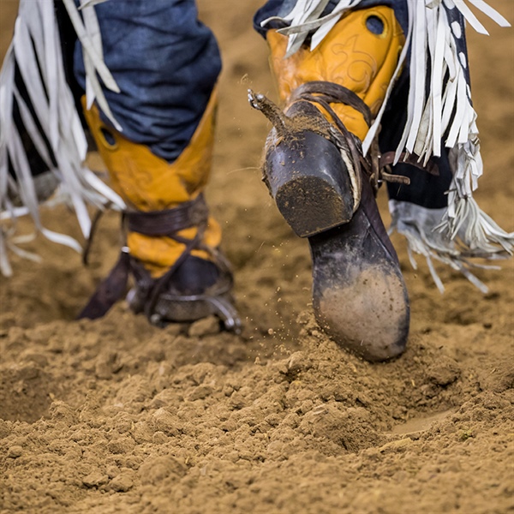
<question>Actual length of the yellow leather boot at (339, 176), please.
A) 0.33m
B) 0.71m</question>
<answer>A) 0.33m</answer>
<question>Jaw opening for the yellow leather boot at (339, 176)?
A) 0.10m
B) 0.07m</question>
<answer>A) 0.10m</answer>
<question>Can you tell how far the leather strap at (169, 218) is from the camera?
A) 3.06m
B) 1.58m
C) 0.81m</question>
<answer>B) 1.58m</answer>
